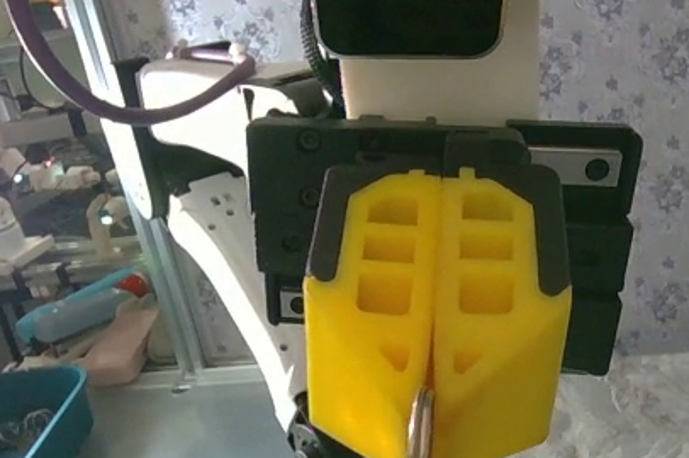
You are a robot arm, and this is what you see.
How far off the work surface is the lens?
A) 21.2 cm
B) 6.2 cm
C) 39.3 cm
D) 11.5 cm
C)
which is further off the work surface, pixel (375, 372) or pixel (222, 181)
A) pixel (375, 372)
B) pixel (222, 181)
A)
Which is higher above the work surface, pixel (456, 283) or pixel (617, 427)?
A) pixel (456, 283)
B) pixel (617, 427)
A)
